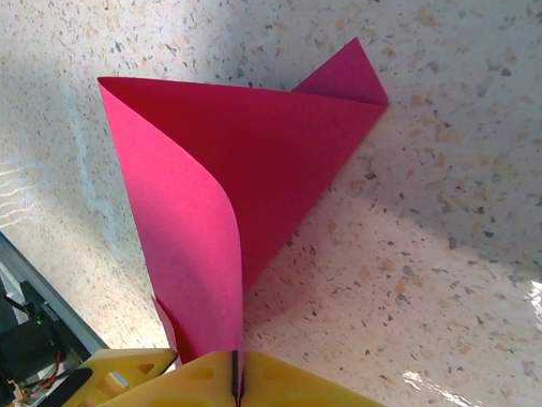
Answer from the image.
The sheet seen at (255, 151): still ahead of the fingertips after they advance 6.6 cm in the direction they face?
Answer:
No.
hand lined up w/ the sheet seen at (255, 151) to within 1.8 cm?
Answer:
No.
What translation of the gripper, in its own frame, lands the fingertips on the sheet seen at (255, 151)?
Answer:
0.4 cm to the right, 4.2 cm up, 3.0 cm forward.
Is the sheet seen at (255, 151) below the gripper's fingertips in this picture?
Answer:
No.
